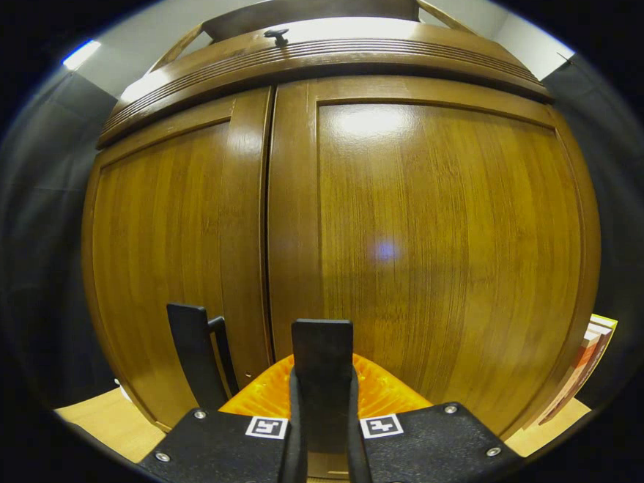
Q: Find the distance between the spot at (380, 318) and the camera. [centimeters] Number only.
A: 13.8
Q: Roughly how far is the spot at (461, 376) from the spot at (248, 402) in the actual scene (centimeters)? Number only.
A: 14.9
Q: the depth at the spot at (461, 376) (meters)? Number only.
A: 0.124
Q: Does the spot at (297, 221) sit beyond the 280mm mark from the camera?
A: No.
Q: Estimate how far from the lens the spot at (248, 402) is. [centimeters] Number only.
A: 7.9
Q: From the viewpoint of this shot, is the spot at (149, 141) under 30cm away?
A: Yes.
